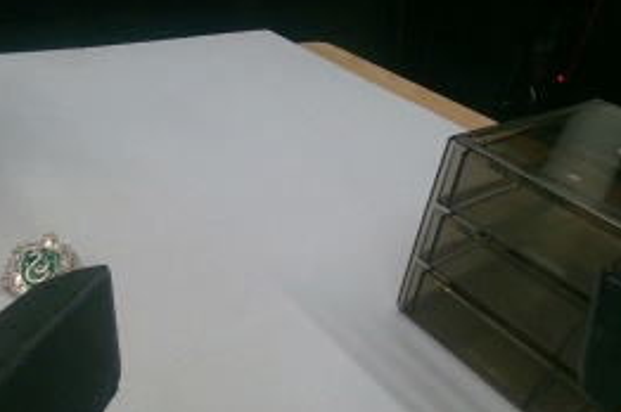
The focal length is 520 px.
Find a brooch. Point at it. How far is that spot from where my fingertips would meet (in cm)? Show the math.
Where the fingertips would meet: at (331, 283), depth ≈ 11.2 cm
Brooch: at (36, 261), depth ≈ 26.8 cm
Forward = object depth - fingertip depth = 26.8 - 11.2 = 15.6 cm
Right of the fingertips ≈ -14.1 cm
Down from the fingertips ≈ -0.2 cm
Total distance = √(forward² + right² + down²) = √(15.6² + (-14.1)² + (-0.2)²) = 21.0 cm
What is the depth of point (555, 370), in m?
0.216
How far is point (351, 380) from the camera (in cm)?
24.4
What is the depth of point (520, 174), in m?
0.206
